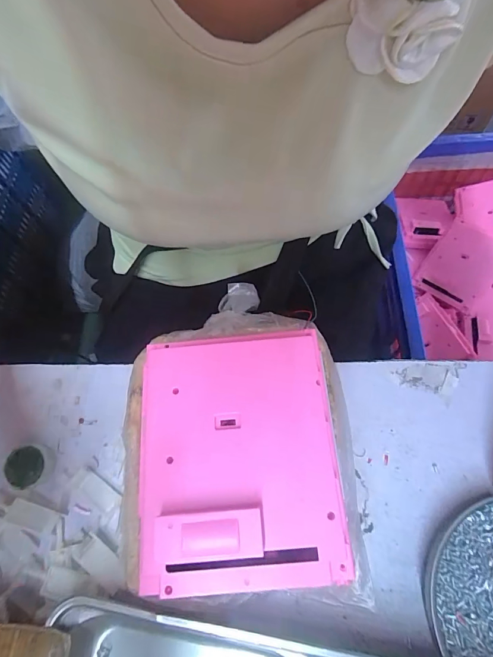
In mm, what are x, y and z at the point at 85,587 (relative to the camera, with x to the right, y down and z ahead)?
(-112, 180, 251)

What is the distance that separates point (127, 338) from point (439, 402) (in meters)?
0.301

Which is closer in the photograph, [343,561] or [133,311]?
[343,561]

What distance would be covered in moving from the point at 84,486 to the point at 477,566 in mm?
285

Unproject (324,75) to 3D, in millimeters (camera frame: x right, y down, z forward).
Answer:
(41, -135, 192)

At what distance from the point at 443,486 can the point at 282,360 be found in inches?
6.20

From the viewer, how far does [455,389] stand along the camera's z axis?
0.295 m

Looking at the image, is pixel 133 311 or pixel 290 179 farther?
pixel 133 311

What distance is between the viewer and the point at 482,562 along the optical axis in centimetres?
24.0

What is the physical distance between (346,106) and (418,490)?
0.266 m

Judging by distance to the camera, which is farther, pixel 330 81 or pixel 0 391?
pixel 0 391

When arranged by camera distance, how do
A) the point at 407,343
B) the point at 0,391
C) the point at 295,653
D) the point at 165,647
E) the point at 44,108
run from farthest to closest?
1. the point at 407,343
2. the point at 0,391
3. the point at 165,647
4. the point at 295,653
5. the point at 44,108

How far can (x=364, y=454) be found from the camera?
0.281m

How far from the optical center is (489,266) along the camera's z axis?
0.715 metres

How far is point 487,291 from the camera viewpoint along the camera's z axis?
28.19 inches

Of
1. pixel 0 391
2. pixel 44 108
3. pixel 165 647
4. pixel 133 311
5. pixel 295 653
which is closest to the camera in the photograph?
pixel 44 108

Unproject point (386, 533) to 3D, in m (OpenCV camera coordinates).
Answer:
(0.102, 0.148, 0.260)

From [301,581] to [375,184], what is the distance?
0.252 meters

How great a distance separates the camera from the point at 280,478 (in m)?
0.221

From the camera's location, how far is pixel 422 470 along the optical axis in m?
0.275

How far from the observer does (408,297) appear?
60.5 cm

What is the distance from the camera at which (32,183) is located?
1.107 m

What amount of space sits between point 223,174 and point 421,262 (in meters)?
0.673
